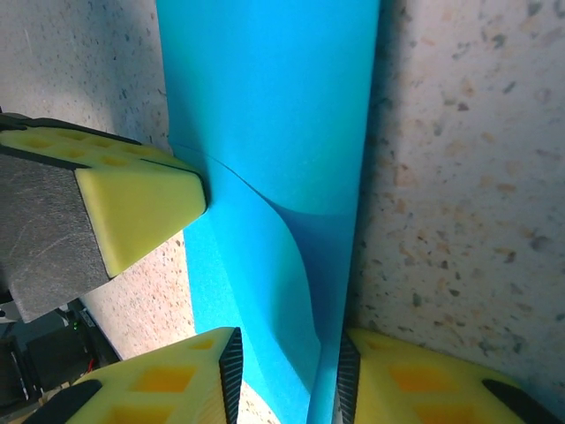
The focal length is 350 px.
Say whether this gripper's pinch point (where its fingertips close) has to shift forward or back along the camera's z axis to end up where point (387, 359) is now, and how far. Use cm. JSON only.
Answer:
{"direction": "back", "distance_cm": 2.3}

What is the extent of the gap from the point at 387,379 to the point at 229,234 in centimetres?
7.4

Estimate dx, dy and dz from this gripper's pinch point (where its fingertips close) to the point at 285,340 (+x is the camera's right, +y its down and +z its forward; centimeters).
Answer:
(-0.1, 0.6, 2.0)

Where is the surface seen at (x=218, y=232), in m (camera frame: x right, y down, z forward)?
(-0.024, 0.006, 0.127)

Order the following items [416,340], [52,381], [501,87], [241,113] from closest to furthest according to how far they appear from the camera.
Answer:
1. [501,87]
2. [416,340]
3. [241,113]
4. [52,381]

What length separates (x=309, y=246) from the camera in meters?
0.093

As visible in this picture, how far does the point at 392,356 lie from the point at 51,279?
100mm

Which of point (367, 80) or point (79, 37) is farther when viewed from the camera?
point (79, 37)

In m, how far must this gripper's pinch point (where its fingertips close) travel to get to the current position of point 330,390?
0.023

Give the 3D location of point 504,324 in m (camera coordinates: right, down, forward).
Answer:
(0.040, 0.020, 0.062)

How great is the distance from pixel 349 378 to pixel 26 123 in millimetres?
136

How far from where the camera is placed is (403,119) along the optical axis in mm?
66

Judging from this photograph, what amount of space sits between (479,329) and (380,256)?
2.4cm

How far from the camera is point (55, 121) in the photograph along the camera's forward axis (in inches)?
5.23

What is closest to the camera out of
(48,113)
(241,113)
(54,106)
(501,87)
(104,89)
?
(501,87)

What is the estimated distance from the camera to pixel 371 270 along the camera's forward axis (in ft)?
0.268

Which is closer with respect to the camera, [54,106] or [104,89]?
[104,89]

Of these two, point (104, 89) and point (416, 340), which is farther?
point (104, 89)

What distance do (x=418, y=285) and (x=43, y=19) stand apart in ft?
0.924

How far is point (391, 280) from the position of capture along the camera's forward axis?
7.8 centimetres

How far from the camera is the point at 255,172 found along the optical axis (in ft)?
0.333

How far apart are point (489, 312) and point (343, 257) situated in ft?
0.107

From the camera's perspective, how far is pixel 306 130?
0.272ft

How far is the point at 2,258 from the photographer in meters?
0.100

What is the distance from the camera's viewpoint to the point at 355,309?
0.293 feet

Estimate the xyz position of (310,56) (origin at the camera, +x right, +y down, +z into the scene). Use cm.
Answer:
(0.6, -3.5, 7.6)

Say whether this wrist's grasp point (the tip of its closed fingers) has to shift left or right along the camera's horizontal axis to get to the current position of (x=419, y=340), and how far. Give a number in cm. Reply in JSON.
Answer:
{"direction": "right", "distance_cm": 2.9}
